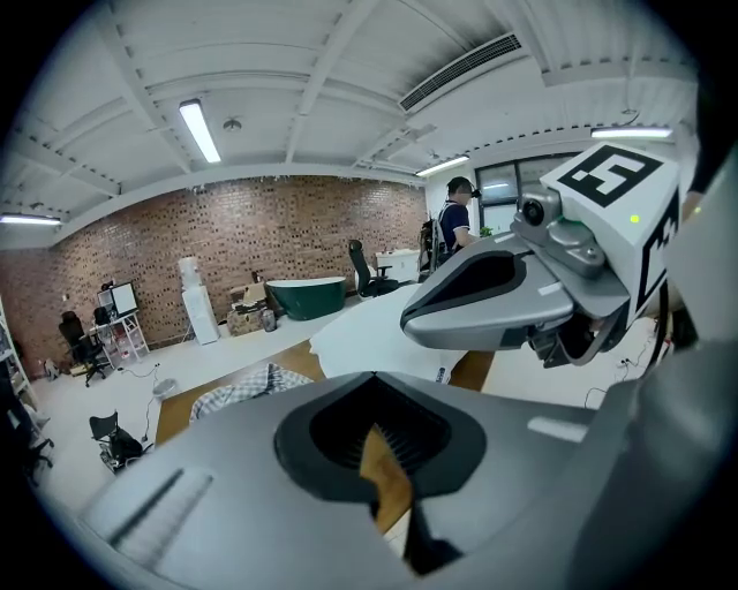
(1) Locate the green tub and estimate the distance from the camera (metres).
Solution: <306, 296>, 2.55 m
